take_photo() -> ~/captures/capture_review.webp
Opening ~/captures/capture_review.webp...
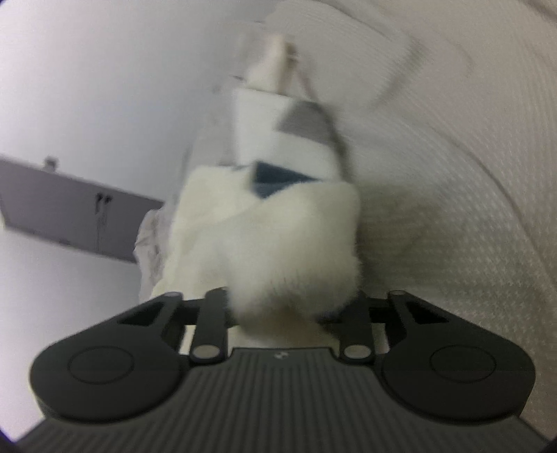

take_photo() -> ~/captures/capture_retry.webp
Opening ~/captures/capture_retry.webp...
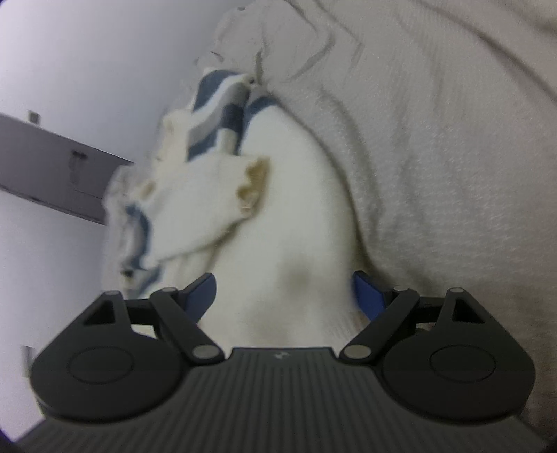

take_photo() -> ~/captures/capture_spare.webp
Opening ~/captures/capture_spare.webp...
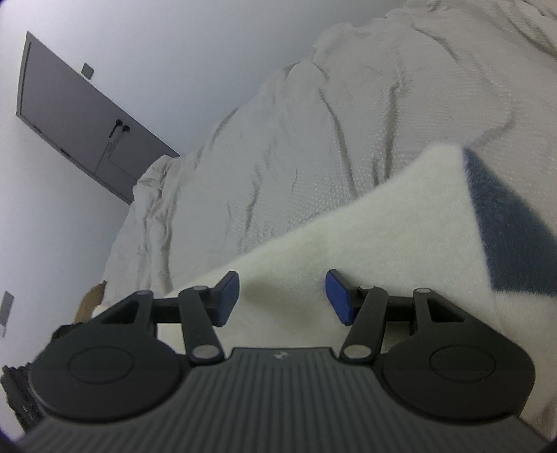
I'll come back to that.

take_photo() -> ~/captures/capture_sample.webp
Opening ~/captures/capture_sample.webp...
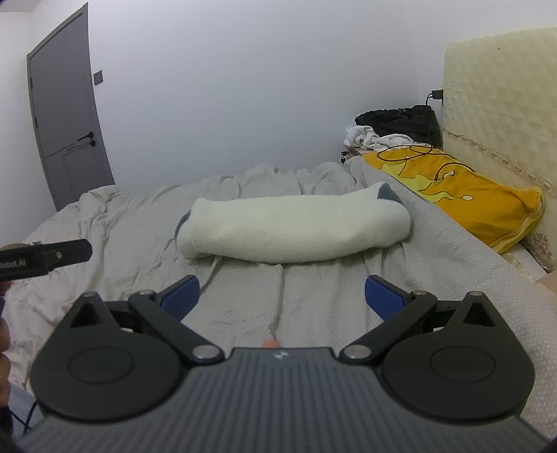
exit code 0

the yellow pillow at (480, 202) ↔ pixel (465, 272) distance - 0.21 metres
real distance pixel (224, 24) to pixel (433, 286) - 1.50 metres
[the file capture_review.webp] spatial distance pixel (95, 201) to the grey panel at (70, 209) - 0.26 metres
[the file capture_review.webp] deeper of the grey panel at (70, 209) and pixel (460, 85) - The grey panel at (70, 209)
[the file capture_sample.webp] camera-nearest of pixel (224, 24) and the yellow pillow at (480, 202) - The yellow pillow at (480, 202)
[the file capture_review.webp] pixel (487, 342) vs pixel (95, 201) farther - Pixel (95, 201)
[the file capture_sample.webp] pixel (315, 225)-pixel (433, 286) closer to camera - Pixel (433, 286)
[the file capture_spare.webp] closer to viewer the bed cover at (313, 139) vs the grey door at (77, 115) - The bed cover
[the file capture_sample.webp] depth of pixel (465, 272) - 0.26 metres
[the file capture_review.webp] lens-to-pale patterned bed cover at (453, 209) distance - 0.13 metres
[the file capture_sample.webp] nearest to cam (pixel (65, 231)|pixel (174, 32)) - Pixel (65, 231)
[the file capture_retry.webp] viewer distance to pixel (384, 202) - 0.19 metres
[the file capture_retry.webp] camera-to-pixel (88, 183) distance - 1.54 metres
